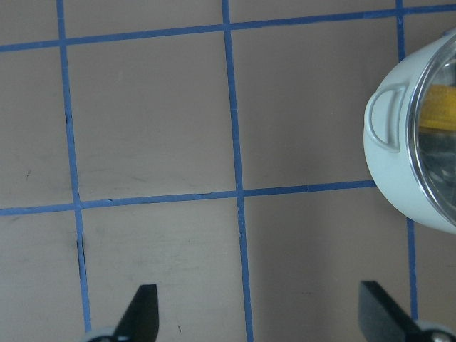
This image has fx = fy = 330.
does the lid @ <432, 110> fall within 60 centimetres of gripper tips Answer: yes
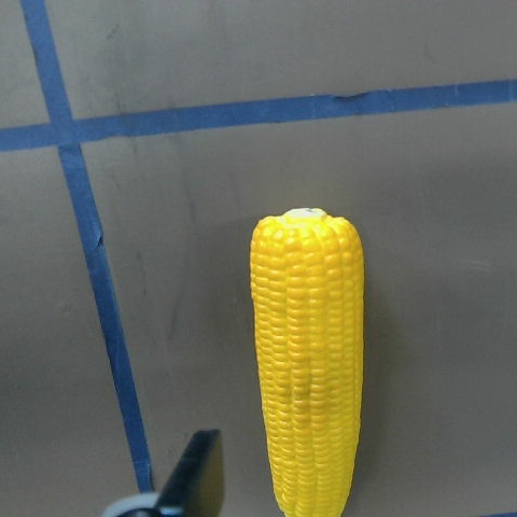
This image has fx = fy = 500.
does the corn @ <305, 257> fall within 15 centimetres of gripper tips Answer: yes
